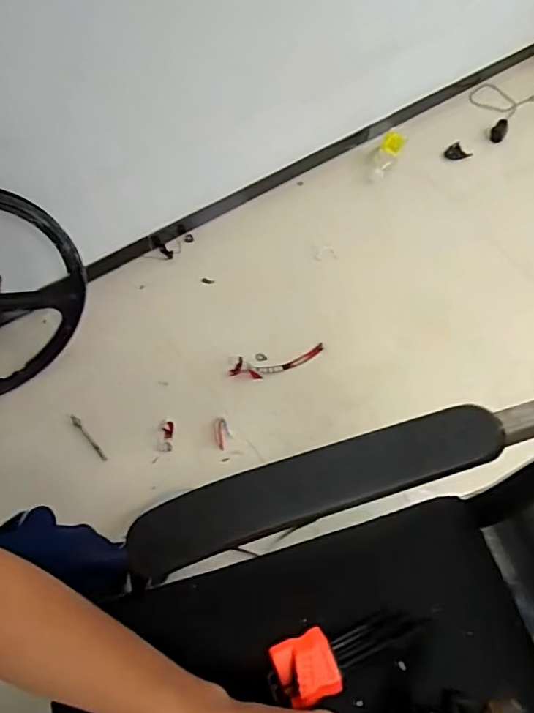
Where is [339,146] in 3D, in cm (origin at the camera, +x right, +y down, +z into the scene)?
(18.1, -52.7, 139.3)

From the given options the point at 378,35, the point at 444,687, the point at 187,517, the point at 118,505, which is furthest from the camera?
the point at 378,35

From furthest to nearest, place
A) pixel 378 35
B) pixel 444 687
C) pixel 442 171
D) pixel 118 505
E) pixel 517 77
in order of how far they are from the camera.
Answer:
1. pixel 517 77
2. pixel 442 171
3. pixel 378 35
4. pixel 118 505
5. pixel 444 687

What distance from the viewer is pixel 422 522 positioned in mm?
573

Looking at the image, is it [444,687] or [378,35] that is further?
[378,35]

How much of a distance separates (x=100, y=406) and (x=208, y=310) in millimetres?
306

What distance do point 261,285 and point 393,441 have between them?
0.874 metres

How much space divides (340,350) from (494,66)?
40.16 inches

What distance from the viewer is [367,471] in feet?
1.258

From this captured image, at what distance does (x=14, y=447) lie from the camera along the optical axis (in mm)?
1031

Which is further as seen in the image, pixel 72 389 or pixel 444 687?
pixel 72 389

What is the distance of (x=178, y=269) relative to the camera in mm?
1231

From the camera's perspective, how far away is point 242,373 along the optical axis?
1.127 meters

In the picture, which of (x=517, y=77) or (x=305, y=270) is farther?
(x=517, y=77)

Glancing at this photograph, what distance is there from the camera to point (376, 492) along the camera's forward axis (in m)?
0.377

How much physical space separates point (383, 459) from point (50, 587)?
26.7 centimetres

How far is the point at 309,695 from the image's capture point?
47.4 cm

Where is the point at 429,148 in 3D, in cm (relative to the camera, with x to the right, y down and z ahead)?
(42.0, -53.5, 143.0)

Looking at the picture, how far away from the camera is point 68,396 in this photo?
106.1 cm

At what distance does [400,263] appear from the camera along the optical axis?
1.216 metres

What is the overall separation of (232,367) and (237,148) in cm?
43.4

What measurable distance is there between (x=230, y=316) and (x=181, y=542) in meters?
0.848

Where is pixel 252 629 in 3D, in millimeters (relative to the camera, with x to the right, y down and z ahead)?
(-14, 252, 512)
